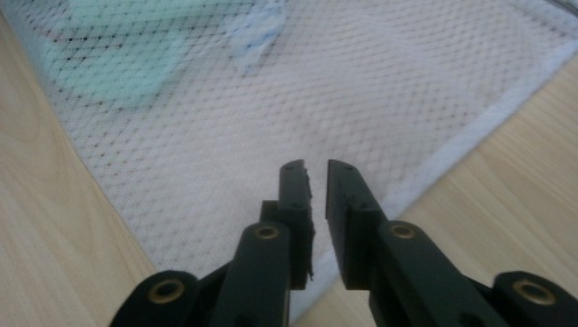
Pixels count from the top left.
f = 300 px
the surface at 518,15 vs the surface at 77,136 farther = the surface at 518,15
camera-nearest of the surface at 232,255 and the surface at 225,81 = the surface at 232,255
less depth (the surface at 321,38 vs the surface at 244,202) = the surface at 244,202
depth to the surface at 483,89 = 17.9 cm
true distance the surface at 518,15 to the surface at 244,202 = 23.3 cm
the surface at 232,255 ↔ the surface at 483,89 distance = 17.4 cm
